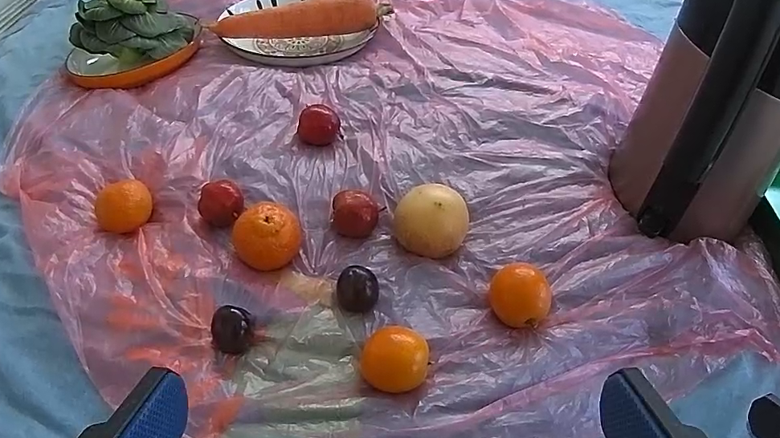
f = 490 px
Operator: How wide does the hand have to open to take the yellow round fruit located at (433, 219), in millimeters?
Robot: 52 mm
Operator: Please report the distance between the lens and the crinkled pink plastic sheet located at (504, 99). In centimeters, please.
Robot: 45.3 cm
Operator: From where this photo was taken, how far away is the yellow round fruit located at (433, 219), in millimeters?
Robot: 323 mm
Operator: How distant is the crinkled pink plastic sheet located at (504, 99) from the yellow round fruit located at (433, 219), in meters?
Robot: 0.194 m
